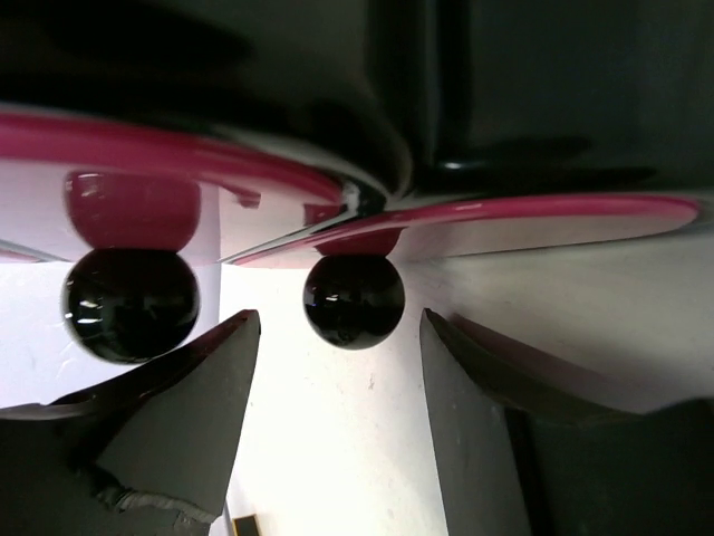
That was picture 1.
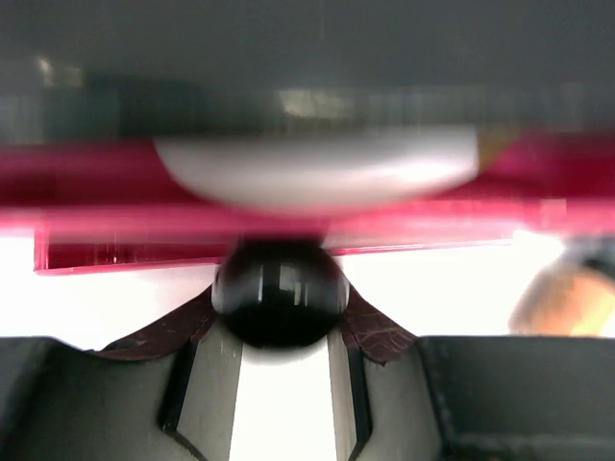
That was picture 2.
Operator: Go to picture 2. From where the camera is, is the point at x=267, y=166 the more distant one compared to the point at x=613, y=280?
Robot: no
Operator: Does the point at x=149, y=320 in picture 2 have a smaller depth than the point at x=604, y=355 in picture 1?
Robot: no
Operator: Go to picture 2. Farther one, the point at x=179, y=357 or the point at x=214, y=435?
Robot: the point at x=214, y=435
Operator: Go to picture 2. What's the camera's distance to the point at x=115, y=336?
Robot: approx. 0.229 meters
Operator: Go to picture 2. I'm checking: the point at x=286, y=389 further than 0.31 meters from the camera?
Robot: no
